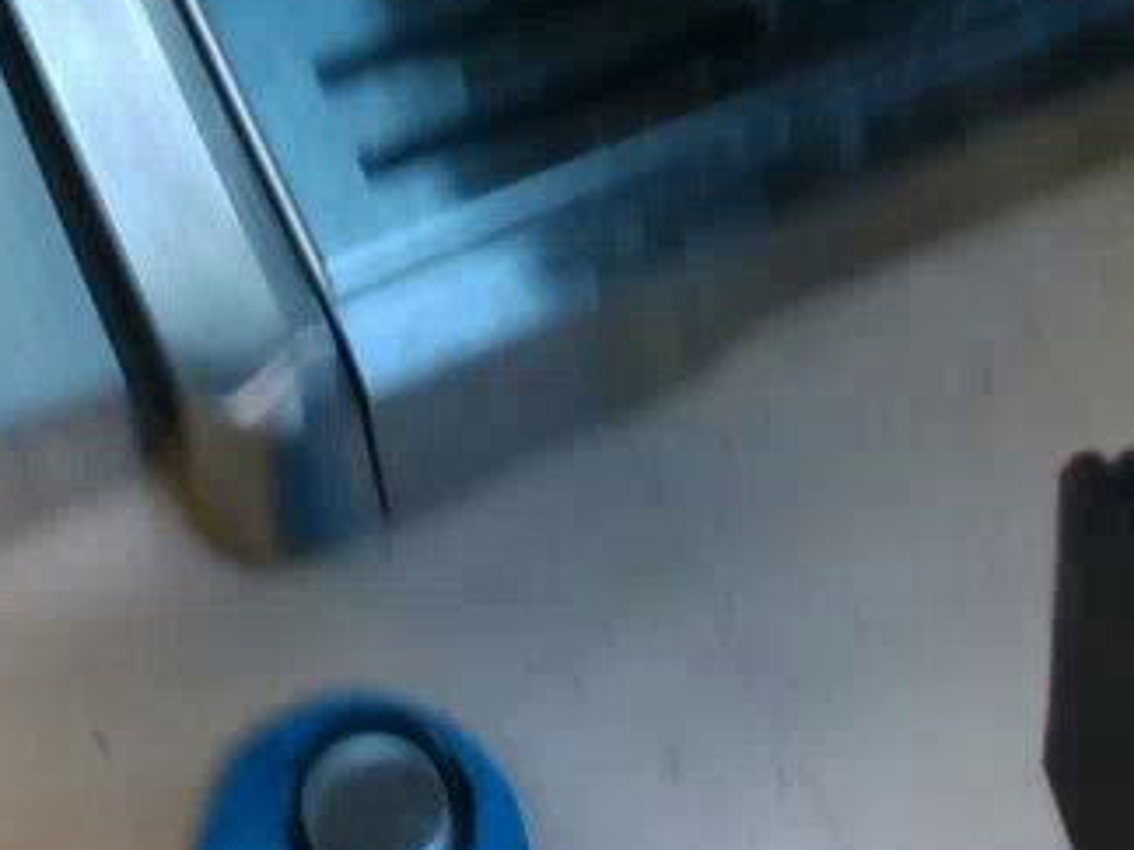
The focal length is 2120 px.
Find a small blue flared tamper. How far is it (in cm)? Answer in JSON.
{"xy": [365, 830], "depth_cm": 30.9}
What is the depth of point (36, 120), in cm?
31.4
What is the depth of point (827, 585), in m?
0.341
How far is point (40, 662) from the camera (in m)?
0.335
